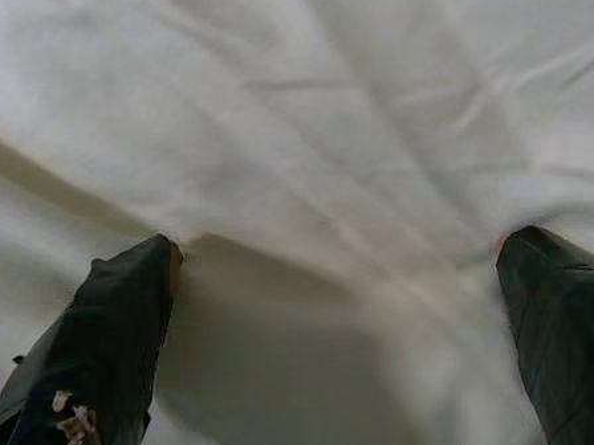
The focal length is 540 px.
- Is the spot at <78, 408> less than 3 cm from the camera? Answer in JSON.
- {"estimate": false}
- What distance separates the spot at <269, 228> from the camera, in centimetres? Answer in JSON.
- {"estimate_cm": 10.6}
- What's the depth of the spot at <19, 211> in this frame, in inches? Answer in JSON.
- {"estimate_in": 3.9}
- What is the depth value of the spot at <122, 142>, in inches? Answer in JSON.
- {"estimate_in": 3.9}
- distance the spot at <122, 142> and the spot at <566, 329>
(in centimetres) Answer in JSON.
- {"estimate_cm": 8.0}
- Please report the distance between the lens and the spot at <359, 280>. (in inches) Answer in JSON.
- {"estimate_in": 4.3}
